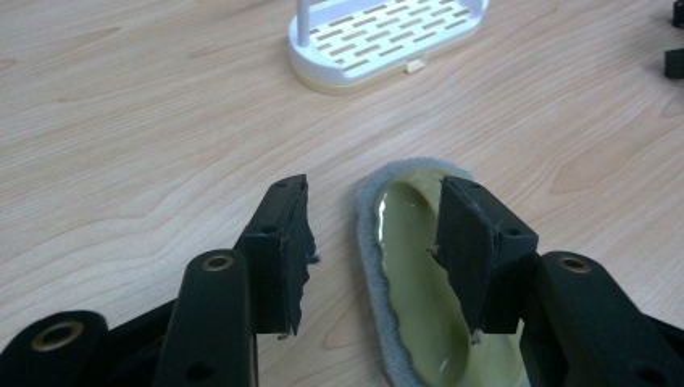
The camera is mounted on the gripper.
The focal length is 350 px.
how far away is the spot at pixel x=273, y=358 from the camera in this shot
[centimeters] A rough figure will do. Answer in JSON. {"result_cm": 18}
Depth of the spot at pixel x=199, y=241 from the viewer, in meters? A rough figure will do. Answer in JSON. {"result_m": 0.20}
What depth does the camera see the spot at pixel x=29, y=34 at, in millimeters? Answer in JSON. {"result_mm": 264}
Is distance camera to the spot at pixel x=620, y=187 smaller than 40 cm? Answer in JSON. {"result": true}
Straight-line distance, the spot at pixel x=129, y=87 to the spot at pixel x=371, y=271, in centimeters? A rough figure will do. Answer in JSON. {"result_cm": 21}
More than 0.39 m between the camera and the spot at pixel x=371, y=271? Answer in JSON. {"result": false}
